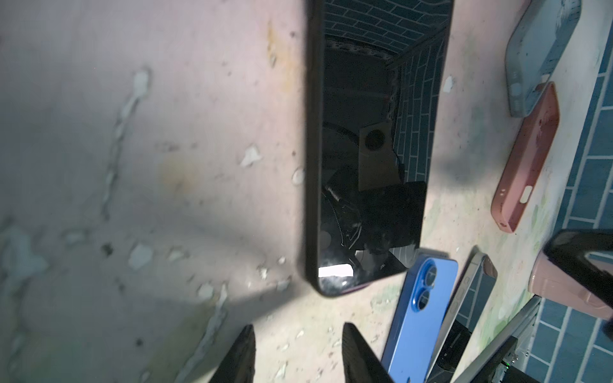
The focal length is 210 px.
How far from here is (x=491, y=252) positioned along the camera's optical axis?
26.1 centimetres

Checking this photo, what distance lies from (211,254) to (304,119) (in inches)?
2.45

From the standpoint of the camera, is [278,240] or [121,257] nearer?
[121,257]

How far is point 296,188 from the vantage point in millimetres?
95

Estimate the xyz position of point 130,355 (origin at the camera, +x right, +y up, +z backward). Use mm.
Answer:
(-56, -46, -72)

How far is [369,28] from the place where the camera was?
0.091 metres

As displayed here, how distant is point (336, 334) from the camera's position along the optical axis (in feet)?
0.420

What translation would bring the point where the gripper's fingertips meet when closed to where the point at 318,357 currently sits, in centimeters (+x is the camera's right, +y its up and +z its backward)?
(1.3, -2.9, -2.9)

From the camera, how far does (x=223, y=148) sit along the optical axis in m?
0.075

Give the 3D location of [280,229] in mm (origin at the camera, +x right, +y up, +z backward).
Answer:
(-8, -9, -94)

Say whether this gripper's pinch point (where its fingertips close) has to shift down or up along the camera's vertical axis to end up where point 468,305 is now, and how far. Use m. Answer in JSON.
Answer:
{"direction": "down", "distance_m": 0.043}

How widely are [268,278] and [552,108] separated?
0.361 metres

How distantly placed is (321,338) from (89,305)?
0.104 metres

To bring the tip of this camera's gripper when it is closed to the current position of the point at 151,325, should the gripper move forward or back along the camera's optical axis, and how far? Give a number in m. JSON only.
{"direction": "back", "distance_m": 0.021}

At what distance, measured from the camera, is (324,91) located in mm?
86

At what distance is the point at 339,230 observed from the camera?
101mm

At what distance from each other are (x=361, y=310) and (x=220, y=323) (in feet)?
0.294

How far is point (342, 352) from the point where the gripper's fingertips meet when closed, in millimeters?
22

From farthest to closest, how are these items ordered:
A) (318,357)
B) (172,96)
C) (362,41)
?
(318,357) → (362,41) → (172,96)

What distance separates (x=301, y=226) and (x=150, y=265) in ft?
0.192

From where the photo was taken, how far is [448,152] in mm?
159

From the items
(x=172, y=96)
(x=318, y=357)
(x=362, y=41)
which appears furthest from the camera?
(x=318, y=357)

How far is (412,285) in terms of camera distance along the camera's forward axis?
0.507 feet

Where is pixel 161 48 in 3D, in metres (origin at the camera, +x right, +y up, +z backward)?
(-0.039, 0.043, -0.062)

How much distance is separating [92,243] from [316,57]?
9.5 centimetres

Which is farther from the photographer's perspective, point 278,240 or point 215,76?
point 278,240

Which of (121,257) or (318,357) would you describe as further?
(318,357)
